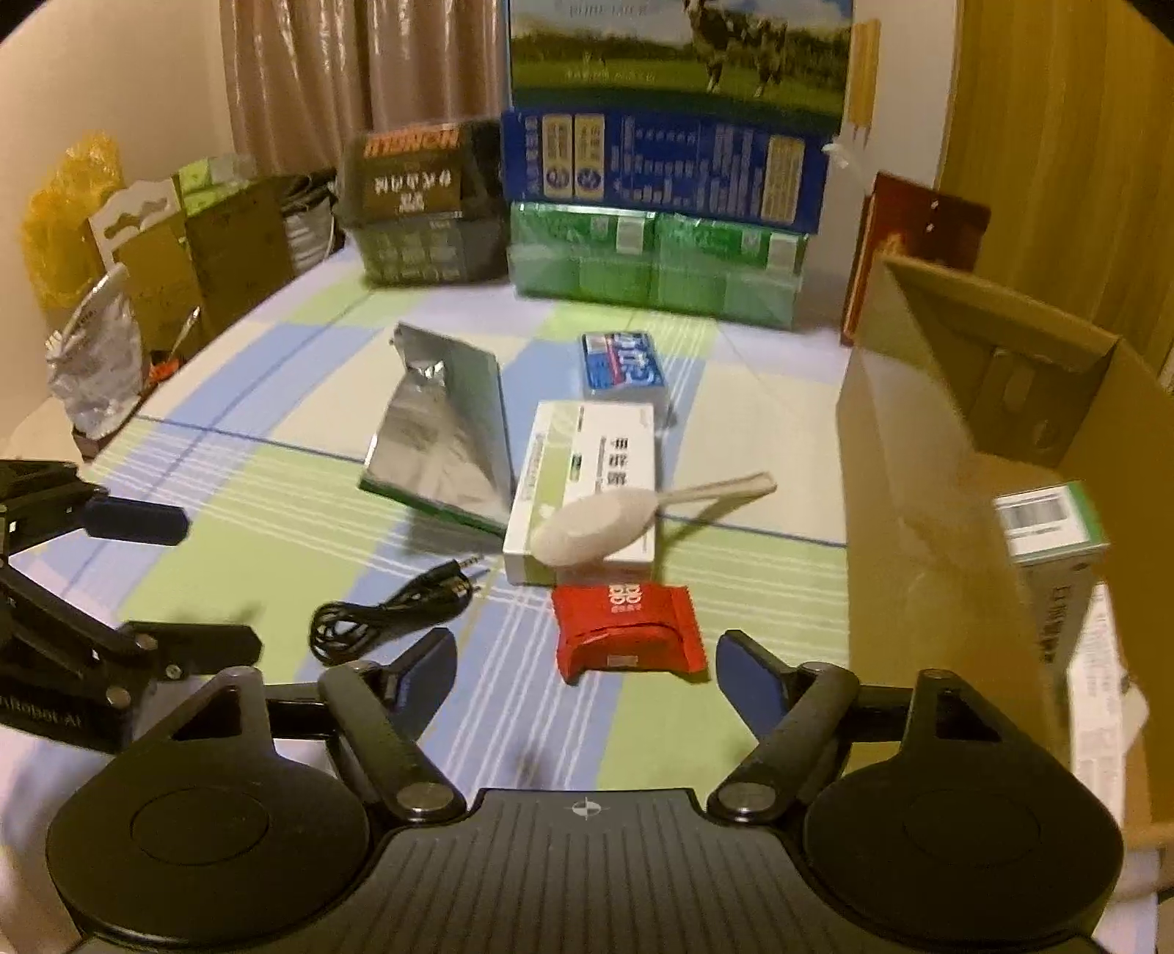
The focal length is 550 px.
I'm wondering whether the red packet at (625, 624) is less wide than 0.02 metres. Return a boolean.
False

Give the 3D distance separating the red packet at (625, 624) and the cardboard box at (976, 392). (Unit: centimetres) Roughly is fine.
About 30 centimetres

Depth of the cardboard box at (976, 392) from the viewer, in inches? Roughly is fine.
About 12 inches

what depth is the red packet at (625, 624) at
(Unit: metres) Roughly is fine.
About 0.23 metres

